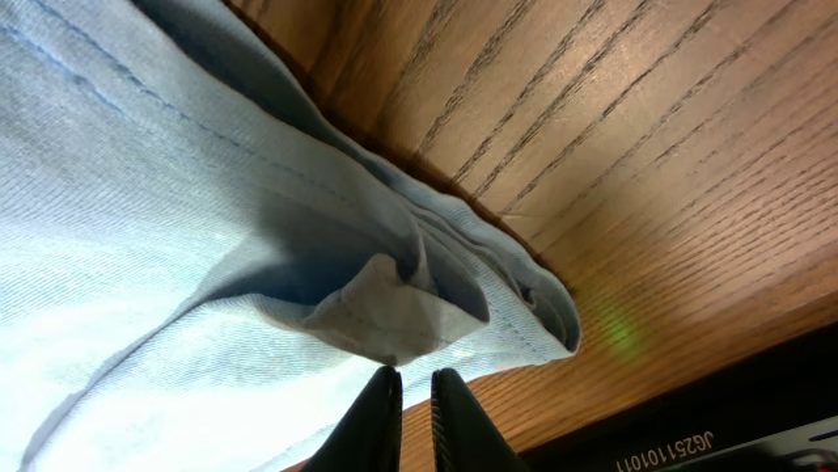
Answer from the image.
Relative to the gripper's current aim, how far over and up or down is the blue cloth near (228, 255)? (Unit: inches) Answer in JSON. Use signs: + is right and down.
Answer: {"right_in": -1.9, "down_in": -0.8}
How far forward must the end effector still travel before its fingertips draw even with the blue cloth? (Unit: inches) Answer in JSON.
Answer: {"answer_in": 1.1}
